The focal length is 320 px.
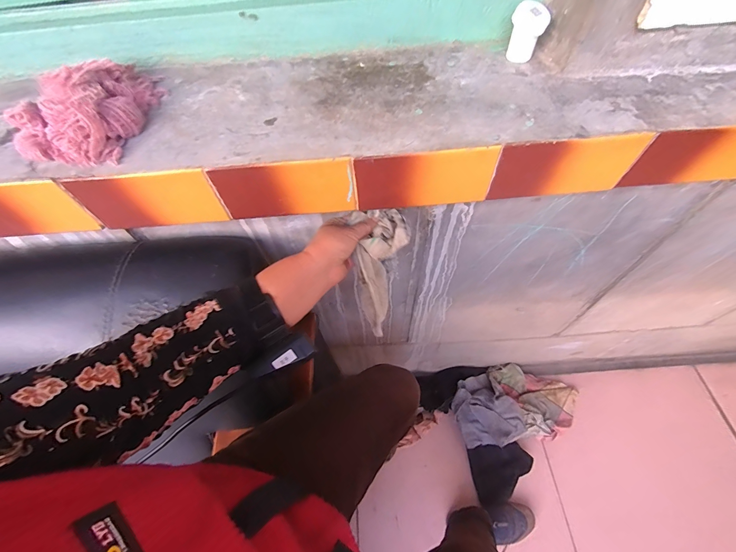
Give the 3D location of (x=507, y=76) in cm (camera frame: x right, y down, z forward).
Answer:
(16.7, -23.9, 38.5)

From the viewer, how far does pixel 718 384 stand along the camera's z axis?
124.4 cm

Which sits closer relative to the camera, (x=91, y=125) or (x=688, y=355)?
(x=91, y=125)

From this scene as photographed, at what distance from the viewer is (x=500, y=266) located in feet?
2.030

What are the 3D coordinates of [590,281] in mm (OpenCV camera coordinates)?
(483, 11, 699)

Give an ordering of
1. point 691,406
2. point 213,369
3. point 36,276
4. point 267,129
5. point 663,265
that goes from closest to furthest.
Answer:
point 213,369
point 267,129
point 36,276
point 663,265
point 691,406

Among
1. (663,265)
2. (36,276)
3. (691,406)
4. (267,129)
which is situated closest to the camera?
(267,129)

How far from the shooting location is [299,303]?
1.194ft

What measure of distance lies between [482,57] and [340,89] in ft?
0.610

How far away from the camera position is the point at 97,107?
1.106ft

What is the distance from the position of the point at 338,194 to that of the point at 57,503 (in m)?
0.319

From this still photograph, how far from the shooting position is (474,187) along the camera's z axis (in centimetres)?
36.4

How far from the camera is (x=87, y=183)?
0.336m

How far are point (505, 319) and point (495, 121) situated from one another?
0.618 metres

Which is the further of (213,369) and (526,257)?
(526,257)

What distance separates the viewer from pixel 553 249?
0.586 metres

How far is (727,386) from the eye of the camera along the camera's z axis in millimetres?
1238

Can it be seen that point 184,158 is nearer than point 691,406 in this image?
Yes

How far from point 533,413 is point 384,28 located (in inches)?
47.79

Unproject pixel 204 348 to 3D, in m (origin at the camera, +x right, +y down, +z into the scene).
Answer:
(-0.159, 0.071, 0.311)

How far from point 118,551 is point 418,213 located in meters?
0.443

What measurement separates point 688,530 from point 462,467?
2.435 ft

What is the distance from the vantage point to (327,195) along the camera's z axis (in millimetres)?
364
